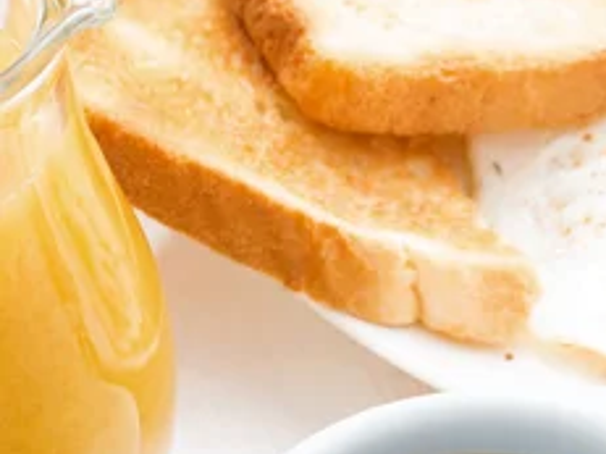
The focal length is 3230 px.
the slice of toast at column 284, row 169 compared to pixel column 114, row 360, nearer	pixel column 114, row 360
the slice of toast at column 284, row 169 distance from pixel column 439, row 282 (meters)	0.05
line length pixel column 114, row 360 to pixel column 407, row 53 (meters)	0.13
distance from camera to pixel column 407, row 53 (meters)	0.60
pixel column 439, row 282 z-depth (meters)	0.55
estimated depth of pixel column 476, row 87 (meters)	0.60
